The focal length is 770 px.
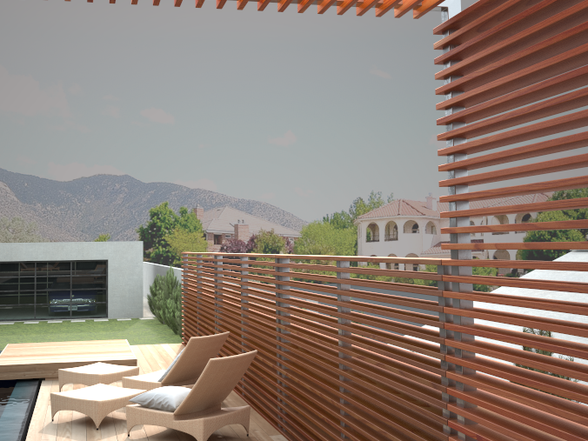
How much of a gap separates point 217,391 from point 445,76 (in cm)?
430

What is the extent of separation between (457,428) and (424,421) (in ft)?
1.59

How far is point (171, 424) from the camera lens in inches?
283

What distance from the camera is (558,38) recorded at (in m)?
3.22

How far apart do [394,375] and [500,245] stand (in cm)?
176

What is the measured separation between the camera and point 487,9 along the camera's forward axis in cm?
388

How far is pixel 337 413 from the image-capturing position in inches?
237

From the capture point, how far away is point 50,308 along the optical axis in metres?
27.3

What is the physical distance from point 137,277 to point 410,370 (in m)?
24.1

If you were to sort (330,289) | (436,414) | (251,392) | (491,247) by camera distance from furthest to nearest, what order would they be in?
(251,392) > (330,289) > (436,414) > (491,247)

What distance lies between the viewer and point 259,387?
8564mm

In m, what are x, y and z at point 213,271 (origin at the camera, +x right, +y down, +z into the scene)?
(-1.19, 0.75, 11.30)

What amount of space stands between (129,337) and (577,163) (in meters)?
19.3

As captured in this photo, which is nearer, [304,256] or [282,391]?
[304,256]

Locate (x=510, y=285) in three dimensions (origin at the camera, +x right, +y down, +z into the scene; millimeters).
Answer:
(987, 296, 3626)

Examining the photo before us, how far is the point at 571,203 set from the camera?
10.4 feet

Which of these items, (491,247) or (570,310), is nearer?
(570,310)

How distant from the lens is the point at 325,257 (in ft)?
20.4

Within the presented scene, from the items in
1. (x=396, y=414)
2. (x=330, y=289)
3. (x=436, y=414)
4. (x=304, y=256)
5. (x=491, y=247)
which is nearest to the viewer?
(x=491, y=247)

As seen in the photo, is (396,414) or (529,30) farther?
(396,414)

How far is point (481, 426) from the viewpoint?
411 cm

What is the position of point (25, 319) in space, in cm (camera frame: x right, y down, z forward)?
(-955, 354, 2704)

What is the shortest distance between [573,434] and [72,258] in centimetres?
2587
